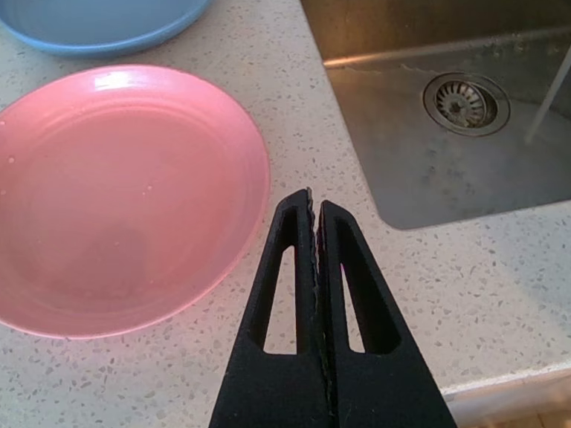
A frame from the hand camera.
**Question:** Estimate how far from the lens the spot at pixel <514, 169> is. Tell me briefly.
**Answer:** Maybe 25in.

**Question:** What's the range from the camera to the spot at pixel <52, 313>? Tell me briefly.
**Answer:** I'd say 10in.

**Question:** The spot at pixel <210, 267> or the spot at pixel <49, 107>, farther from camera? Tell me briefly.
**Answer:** The spot at pixel <49, 107> is deeper.

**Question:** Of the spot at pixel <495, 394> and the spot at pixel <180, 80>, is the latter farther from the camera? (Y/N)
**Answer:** Y

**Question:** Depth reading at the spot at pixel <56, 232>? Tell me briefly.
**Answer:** The camera is 12in from the spot at pixel <56, 232>.

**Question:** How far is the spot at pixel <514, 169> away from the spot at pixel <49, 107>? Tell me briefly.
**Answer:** 21in

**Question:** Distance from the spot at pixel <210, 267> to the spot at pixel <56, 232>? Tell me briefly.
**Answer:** Roughly 4in in a straight line.

